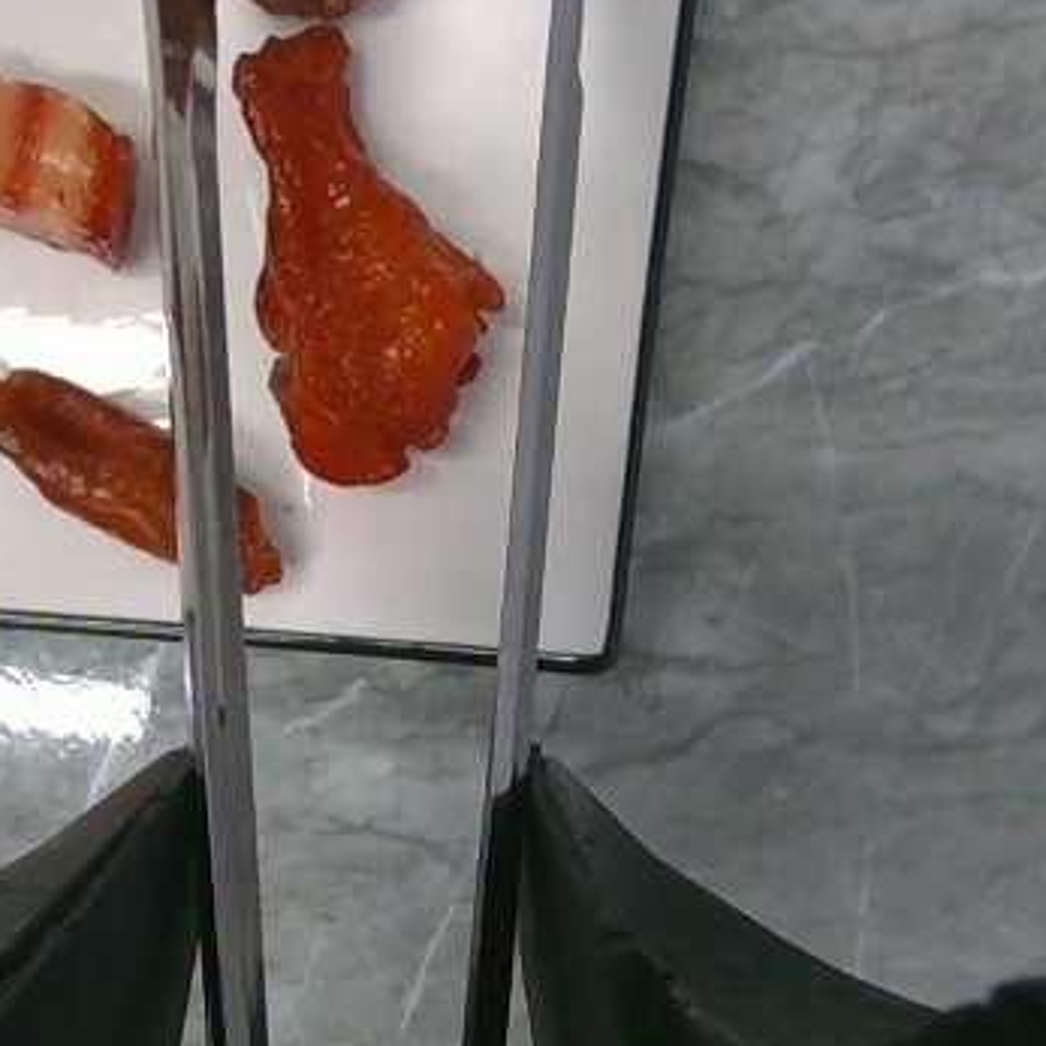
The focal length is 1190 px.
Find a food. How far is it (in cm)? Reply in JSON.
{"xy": [372, 308], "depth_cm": 18.2}
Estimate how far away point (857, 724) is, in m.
0.237
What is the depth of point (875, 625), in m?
0.233
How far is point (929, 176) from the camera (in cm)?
21.6
